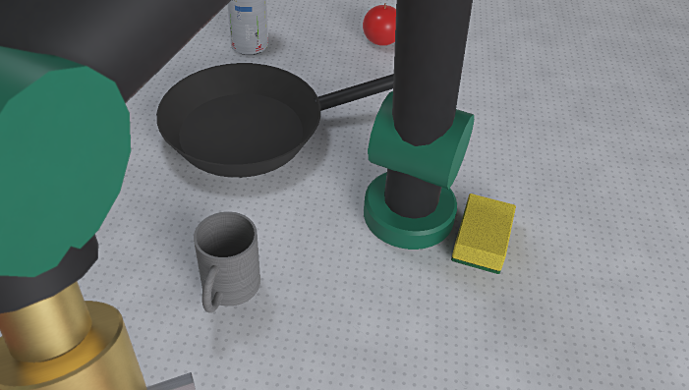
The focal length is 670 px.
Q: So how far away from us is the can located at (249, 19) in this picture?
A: Roughly 109.2 centimetres.
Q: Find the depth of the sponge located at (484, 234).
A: Roughly 83.8 centimetres.
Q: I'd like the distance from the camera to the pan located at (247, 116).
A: Roughly 102.5 centimetres.
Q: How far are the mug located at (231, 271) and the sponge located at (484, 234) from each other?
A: Roughly 31.8 centimetres.
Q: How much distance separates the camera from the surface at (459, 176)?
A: Roughly 95.9 centimetres.
